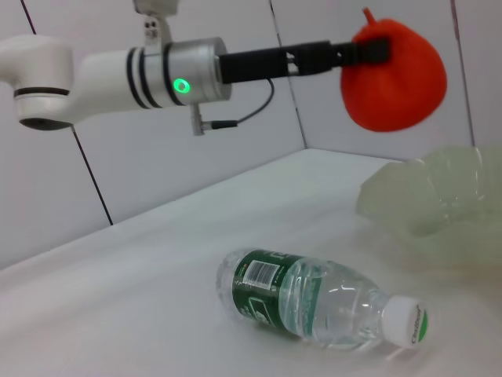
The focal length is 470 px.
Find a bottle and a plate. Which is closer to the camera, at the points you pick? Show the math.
Bottle: at (321, 298), depth ≈ 34.3 cm
Plate: at (427, 197), depth ≈ 51.4 cm
Compare the depths: 34.3 < 51.4
Answer: bottle
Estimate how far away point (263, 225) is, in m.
0.629
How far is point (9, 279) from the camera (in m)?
0.706
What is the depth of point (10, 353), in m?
0.488
